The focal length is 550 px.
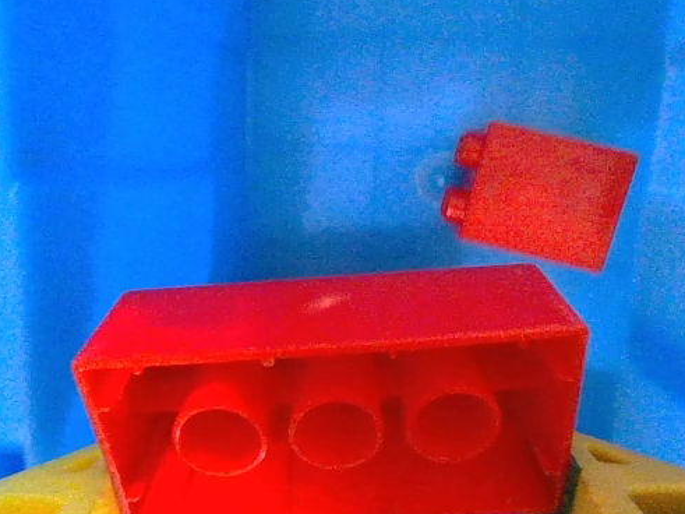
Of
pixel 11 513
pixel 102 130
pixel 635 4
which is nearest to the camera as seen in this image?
pixel 11 513

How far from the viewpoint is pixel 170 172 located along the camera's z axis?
12.7cm

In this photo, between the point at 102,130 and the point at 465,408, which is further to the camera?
the point at 102,130

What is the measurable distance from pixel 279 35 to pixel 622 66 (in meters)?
0.105

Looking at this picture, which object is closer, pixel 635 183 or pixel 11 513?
pixel 11 513

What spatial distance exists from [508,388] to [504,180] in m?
0.080

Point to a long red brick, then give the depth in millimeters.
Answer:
(335, 401), 67 millimeters

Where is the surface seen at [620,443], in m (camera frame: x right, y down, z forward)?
(0.090, 0.061, 0.178)

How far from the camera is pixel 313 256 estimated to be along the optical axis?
0.185 meters

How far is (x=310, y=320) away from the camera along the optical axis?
0.228ft

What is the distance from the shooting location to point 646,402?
164 mm

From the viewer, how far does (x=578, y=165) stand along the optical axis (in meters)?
0.142

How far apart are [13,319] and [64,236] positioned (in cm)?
1.6

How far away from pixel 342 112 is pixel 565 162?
0.070 m

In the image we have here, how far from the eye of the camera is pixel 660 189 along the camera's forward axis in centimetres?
16.3

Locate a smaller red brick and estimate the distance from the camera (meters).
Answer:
(544, 194), 0.145 meters

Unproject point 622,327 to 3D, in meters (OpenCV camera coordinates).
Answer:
(0.090, 0.023, 0.177)

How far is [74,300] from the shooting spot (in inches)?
3.64

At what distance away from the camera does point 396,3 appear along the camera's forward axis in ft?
0.553
